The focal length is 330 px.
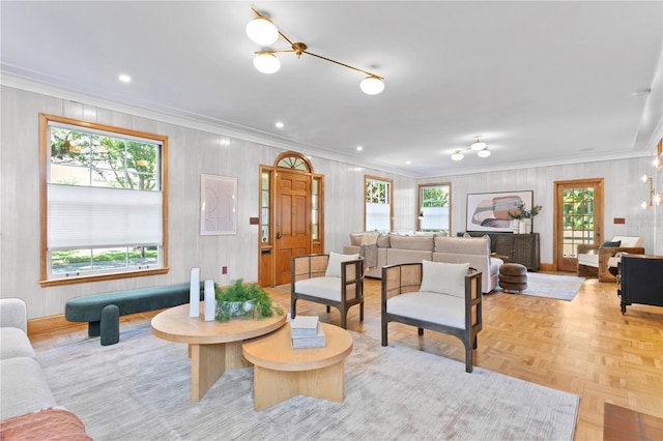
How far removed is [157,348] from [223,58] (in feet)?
8.88

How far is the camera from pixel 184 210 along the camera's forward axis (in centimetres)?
466

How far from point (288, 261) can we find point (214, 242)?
1.54m

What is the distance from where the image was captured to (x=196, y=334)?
213 centimetres

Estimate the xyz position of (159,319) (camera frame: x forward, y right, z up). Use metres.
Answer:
(2.46, -1.29, -0.74)

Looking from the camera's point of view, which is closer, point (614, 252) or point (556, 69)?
point (556, 69)

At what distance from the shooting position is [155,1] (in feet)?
7.33

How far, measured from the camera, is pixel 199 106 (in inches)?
167

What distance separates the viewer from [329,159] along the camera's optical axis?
6941 millimetres

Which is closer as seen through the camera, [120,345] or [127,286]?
[120,345]

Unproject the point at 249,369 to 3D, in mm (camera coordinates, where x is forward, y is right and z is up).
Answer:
(2586, -647, -1168)

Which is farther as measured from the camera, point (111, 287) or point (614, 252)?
point (614, 252)

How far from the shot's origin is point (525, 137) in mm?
5691

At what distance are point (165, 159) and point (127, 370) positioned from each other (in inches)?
111

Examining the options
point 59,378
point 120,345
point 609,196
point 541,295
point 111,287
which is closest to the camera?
point 59,378

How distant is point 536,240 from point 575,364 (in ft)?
18.9

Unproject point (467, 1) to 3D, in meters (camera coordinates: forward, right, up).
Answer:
(2.21, 0.91, 1.47)

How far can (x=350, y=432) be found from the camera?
1.79 meters

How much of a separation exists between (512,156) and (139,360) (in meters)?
7.73

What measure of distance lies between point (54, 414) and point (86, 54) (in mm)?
3044

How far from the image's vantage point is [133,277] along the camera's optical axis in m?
4.17

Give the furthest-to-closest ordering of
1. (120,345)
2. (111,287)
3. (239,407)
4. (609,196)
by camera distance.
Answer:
(609,196) → (111,287) → (120,345) → (239,407)

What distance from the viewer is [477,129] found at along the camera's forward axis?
17.4 feet
